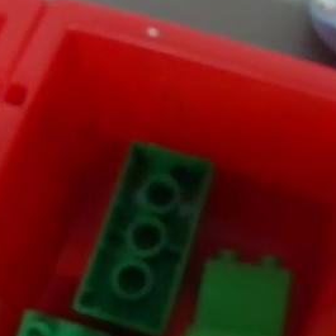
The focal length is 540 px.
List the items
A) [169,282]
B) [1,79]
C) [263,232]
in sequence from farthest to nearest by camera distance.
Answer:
1. [263,232]
2. [169,282]
3. [1,79]

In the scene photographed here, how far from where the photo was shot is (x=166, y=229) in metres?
0.184

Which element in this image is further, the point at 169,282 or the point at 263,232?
the point at 263,232

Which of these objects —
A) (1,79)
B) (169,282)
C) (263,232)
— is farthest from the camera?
(263,232)

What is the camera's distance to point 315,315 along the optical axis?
6.76 inches

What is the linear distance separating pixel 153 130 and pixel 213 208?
39 mm

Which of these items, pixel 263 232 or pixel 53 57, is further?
pixel 263 232

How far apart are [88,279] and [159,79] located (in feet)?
0.233

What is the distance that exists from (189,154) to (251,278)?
0.052 m

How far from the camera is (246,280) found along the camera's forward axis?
7.19 inches

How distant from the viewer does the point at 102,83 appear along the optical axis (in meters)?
0.171

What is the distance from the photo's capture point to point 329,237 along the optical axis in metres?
0.191

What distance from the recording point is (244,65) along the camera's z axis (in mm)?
143

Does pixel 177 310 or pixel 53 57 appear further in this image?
pixel 177 310

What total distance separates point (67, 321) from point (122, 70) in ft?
0.284

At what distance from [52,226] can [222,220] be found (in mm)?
64

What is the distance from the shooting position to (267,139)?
0.171 m

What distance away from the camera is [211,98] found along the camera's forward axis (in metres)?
0.159

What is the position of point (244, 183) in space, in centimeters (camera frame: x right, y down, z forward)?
(3.0, 0.6, 20.6)

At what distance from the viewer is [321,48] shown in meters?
0.231

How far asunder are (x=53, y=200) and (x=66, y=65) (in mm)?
50

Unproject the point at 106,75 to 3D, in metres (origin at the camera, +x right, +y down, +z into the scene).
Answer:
(-0.020, -0.029, 0.166)

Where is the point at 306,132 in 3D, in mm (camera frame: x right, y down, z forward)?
(42, -10, 158)
